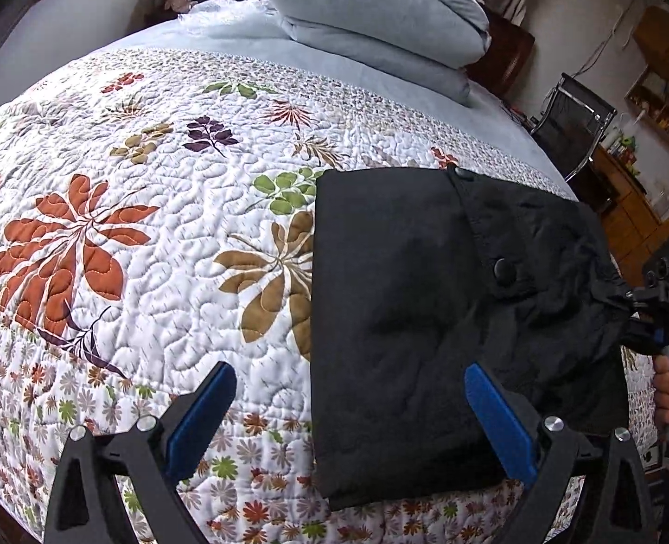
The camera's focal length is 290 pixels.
Estimate the distance between the camera and pixel (515,457). Give it in metres. Just the number.
=> 0.057
Depth to the bed seen at (116,270), please. Give it in metres. Just the number.
=> 0.155
Would you say pixel (549,312) is behind pixel (229,57), depth-wise, from the camera's view? Yes or no?
=> No.
Distance of pixel (418,339) from the lens? Give it in metres. Just the number.
=> 0.147
Does pixel (421,133) sit beyond the 1.1m mark from the camera? Yes or no?
=> No.
Judge whether pixel (291,478) lies more than 0.089m away from the camera. Yes or no?
=> Yes.
